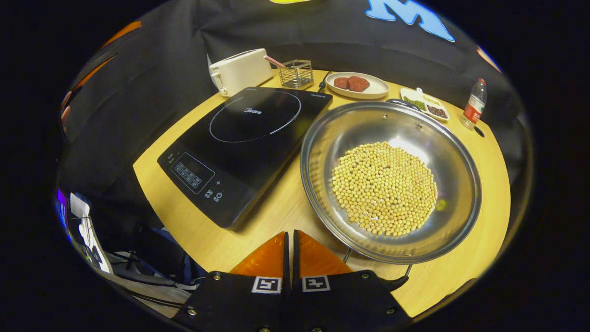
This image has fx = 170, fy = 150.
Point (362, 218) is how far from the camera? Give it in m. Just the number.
0.184
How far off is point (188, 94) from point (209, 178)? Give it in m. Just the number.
1.108
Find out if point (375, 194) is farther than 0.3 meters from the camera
no
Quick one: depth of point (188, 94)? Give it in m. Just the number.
0.872
